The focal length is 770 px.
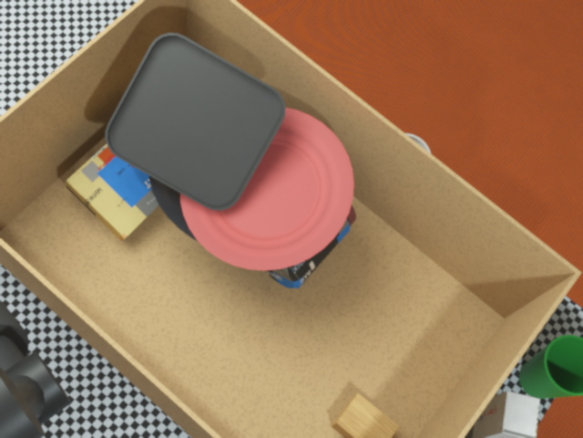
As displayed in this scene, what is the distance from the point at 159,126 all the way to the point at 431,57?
1.379m

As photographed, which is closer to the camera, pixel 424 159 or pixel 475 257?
pixel 424 159

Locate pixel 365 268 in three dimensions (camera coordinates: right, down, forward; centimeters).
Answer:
(10.3, 6.9, 107.0)

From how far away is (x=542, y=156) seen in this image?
2074mm

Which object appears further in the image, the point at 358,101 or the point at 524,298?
the point at 524,298

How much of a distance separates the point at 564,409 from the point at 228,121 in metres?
1.292

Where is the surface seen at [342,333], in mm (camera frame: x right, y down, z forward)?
(68, 153, 1033)

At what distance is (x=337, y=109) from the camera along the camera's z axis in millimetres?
958

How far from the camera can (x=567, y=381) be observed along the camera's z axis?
101.4 cm

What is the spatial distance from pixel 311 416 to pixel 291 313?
0.137 meters

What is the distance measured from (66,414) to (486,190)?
135.9cm

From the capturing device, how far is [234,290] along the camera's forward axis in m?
1.038

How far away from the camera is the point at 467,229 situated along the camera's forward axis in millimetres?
957

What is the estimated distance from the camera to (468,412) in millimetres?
826

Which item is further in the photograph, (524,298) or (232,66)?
(524,298)

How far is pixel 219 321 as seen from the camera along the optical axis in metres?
1.020

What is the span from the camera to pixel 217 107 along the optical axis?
923 millimetres
